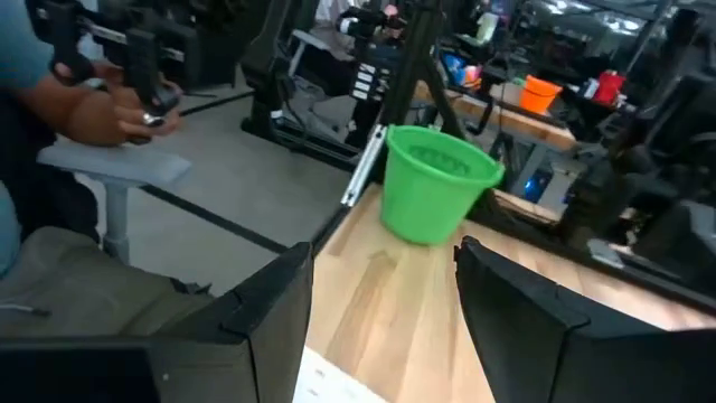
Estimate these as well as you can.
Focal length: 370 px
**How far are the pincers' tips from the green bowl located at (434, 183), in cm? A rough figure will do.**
36

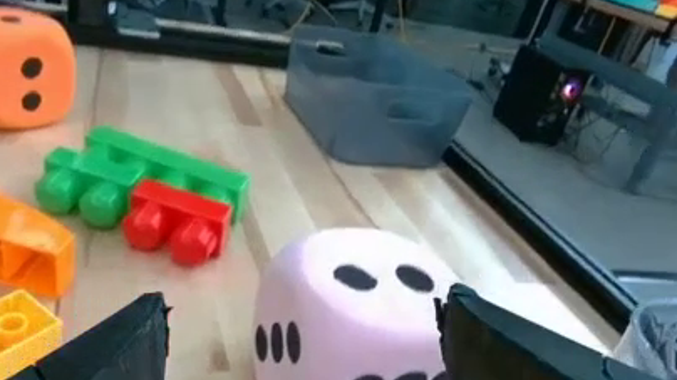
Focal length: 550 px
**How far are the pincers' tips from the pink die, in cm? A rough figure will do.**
10

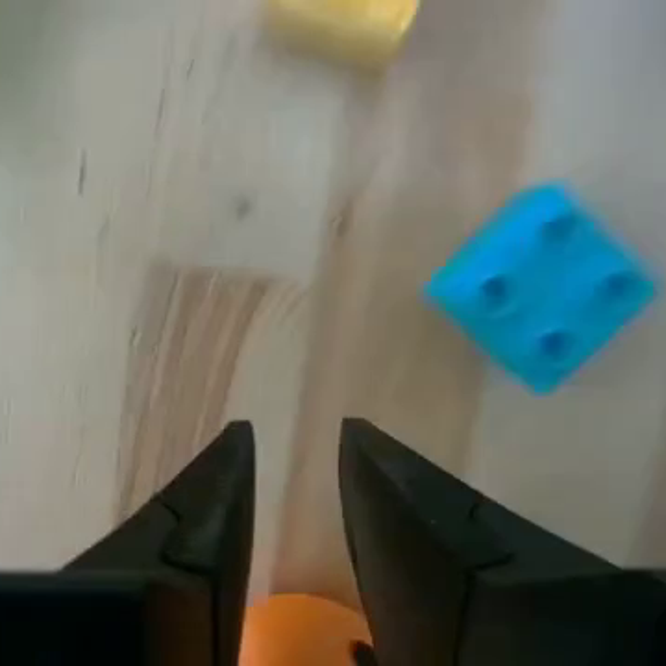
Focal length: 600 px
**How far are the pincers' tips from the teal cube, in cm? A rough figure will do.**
6

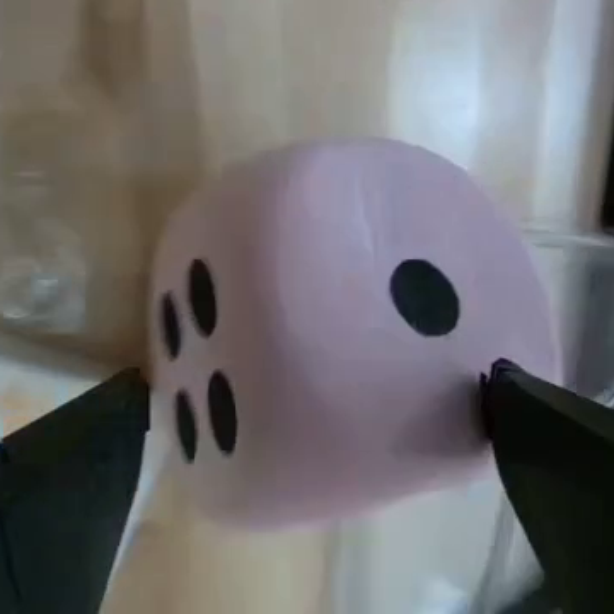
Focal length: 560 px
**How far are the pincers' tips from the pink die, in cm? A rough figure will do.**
2

